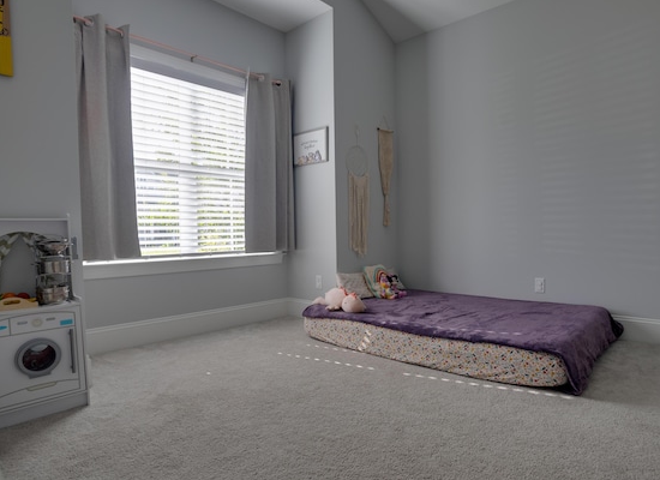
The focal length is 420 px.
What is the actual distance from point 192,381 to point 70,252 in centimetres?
97

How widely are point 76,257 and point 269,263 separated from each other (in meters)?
2.04

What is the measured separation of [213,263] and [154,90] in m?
1.46

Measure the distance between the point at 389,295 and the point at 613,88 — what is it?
7.55ft

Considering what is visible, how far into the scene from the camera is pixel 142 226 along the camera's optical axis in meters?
3.22

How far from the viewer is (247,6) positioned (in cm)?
379

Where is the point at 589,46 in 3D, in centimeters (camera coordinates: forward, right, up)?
(326, 196, 146)

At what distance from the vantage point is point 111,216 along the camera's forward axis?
2.96m

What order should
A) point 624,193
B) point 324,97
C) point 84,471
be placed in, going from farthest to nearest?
point 324,97, point 624,193, point 84,471

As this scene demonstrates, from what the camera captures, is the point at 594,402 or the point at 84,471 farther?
the point at 594,402

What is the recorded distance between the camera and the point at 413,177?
432 cm

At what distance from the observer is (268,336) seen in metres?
3.45

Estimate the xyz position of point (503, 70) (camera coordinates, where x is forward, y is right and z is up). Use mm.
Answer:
(3698, 1488, 1455)

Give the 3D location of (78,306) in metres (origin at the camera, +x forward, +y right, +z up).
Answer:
(2.10, -1.27, -0.34)

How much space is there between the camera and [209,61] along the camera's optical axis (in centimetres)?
361

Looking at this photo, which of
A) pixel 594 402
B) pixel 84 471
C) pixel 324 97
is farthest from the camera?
pixel 324 97

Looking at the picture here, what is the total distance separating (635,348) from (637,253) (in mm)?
682

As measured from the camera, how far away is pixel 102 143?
2898 millimetres

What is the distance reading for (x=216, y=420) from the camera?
6.30ft

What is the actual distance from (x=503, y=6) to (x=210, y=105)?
264 centimetres

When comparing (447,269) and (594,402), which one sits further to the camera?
(447,269)

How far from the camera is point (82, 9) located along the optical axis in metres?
2.92

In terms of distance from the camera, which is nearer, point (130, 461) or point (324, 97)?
point (130, 461)
